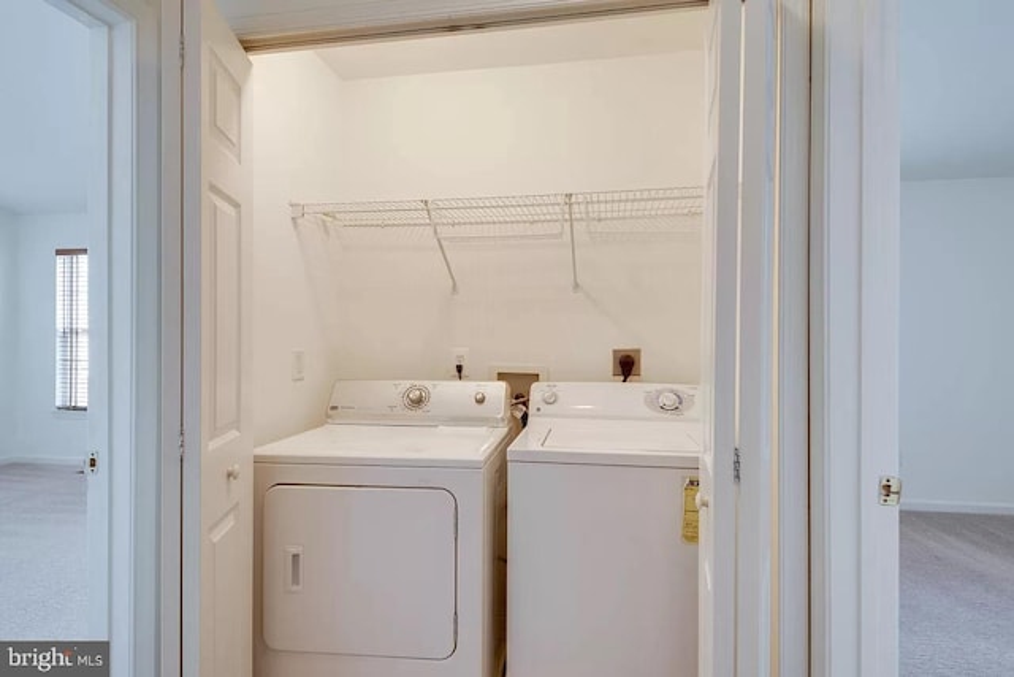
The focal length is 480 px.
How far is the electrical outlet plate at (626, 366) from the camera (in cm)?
226.0
